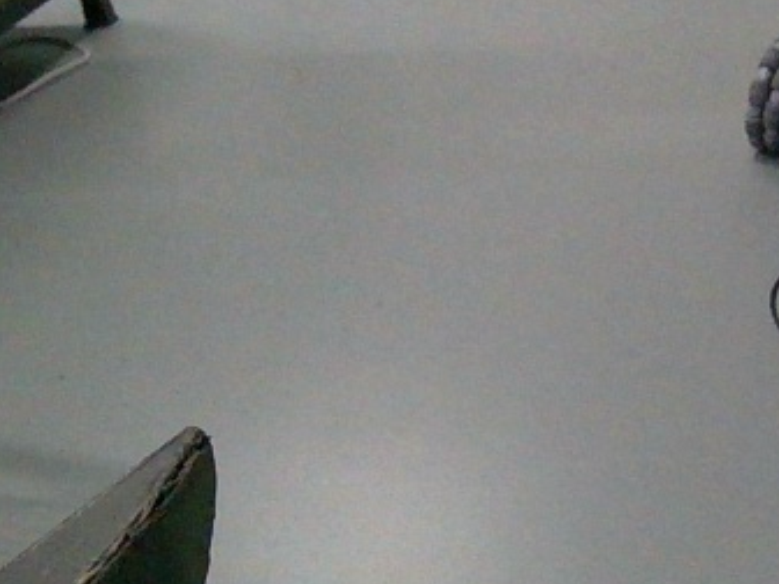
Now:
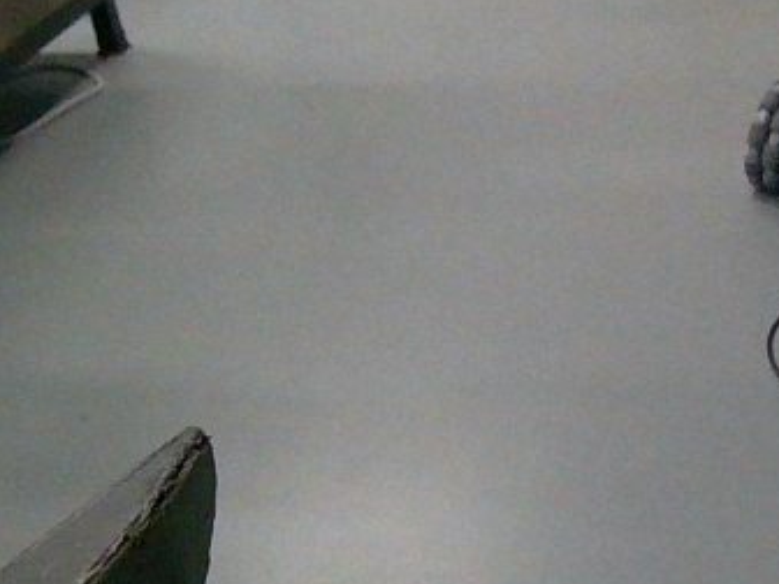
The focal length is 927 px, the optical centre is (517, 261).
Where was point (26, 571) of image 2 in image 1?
on the gripper
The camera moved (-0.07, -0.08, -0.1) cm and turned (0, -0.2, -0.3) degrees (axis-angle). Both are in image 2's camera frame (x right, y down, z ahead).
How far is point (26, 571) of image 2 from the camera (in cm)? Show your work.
In image 1: it moves with the camera, so can't triangulate
Estimated depth ~ 7.5 cm
